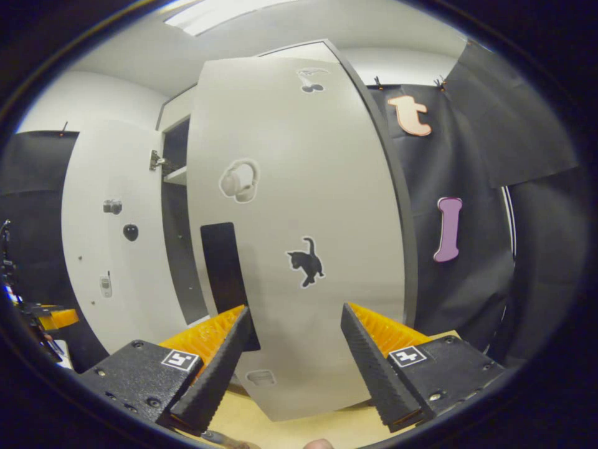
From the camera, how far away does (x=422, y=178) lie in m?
0.761

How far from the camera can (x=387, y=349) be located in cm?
7.7

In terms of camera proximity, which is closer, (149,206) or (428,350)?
(428,350)

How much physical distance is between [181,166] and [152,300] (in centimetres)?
42.1

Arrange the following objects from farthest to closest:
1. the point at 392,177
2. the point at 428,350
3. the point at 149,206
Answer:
the point at 149,206, the point at 392,177, the point at 428,350

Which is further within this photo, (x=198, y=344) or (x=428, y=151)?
(x=428, y=151)

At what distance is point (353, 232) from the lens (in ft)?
0.895

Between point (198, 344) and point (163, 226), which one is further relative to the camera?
point (163, 226)

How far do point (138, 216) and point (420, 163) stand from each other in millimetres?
1047

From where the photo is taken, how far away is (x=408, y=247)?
26.4cm

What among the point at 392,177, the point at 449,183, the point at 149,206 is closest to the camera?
the point at 392,177

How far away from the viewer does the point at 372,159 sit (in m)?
0.272

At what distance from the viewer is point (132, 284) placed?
0.292m

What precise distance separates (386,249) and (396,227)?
0.039 metres

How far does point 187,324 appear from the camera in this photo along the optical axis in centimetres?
39.8

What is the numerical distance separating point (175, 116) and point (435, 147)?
3.419ft

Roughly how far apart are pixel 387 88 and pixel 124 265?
1374 millimetres

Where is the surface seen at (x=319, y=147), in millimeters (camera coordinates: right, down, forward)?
(31, -129, 276)

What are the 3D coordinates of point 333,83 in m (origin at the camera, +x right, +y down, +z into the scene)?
(0.068, -0.293, 0.278)

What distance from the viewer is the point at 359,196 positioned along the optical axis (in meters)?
0.273

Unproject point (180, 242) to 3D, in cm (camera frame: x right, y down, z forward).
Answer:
(-31.3, 5.4, 46.3)

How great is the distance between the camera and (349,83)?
10.86 inches

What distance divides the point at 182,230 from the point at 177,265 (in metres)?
0.110
